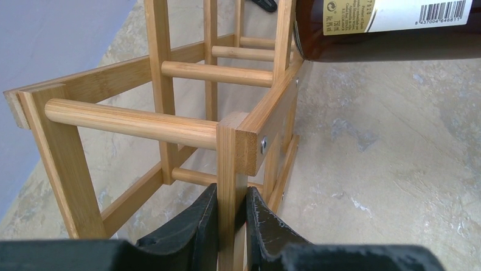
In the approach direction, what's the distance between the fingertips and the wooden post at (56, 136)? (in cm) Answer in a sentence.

To be level with the wooden post at (56, 136), the gripper must still advance 2.0 cm.

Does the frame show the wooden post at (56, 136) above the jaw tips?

Yes.

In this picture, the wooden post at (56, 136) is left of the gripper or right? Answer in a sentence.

In the photo, the wooden post at (56, 136) is found to the left of the gripper.

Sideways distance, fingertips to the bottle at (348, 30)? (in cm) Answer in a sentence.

The TCP must translate sideways to align with the bottle at (348, 30), by 7.7 cm right.

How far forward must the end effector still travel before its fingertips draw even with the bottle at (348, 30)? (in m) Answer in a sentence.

Moving straight along its axis, the tool tip reaches the level of the bottle at (348, 30) after 0.099 m.

